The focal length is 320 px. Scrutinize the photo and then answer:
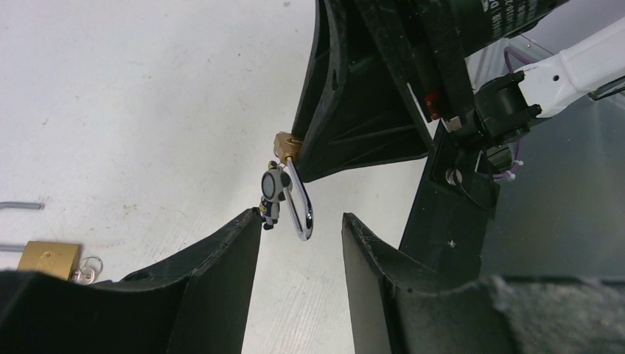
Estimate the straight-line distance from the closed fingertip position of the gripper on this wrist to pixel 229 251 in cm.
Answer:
5.7

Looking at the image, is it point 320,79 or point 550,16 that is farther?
point 550,16

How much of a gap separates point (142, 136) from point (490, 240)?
0.535 metres

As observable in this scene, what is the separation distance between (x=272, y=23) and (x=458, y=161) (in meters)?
0.374

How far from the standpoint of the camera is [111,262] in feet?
1.223

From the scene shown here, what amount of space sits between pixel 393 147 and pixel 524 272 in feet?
1.567

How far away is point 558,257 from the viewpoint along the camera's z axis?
1.738 feet

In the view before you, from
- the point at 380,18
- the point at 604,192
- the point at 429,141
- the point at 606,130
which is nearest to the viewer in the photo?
the point at 380,18

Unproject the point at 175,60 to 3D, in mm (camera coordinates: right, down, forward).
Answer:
(-195, -173, 458)

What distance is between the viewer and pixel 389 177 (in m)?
0.490

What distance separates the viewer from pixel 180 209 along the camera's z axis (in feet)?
1.332

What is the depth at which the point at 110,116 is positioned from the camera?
0.415m

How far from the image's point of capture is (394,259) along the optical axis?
0.291 feet

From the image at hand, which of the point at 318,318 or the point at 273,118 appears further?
the point at 273,118

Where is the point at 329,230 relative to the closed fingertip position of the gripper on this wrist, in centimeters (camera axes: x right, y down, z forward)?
(3.1, 5.2, 29.6)

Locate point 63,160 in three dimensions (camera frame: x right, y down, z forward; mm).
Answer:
(-306, -25, 389)

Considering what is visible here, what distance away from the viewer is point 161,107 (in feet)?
1.427

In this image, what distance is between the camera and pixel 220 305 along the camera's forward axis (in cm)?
8.7

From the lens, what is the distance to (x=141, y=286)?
62 millimetres

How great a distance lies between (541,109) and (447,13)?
0.364 metres

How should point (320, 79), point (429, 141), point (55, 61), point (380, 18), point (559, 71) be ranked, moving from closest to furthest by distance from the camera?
1. point (380, 18)
2. point (429, 141)
3. point (320, 79)
4. point (559, 71)
5. point (55, 61)

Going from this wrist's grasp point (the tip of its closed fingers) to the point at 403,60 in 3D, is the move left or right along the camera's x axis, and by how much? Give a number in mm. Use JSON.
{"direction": "right", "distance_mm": 40}

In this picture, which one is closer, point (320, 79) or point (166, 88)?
point (320, 79)

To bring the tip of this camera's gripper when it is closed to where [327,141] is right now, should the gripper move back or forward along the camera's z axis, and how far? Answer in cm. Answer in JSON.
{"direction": "forward", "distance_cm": 2.0}

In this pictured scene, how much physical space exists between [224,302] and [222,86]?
42.4 centimetres

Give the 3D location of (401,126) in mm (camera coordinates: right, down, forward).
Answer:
(45, -27, 158)

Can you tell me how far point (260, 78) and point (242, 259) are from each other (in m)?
0.416
